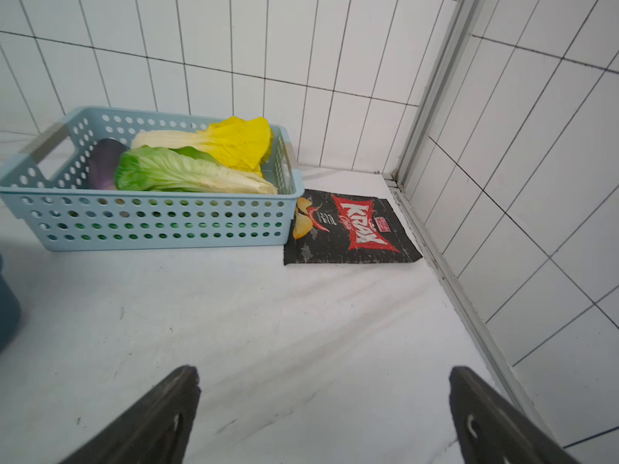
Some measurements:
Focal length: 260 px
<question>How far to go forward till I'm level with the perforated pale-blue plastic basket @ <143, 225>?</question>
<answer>Close to 19.9 centimeters.</answer>
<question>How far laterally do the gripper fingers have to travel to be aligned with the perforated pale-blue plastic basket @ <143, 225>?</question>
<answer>It comes to 20.4 centimeters left.</answer>
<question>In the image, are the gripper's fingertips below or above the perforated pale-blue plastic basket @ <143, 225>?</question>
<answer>The gripper's fingertips appear below the perforated pale-blue plastic basket @ <143, 225> in the image.</answer>
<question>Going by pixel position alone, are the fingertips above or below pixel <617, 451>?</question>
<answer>The fingertips appear above pixel <617, 451> in the photo.</answer>
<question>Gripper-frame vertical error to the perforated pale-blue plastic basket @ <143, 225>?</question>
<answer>It's 3.5 centimeters down in the gripper's frame.</answer>
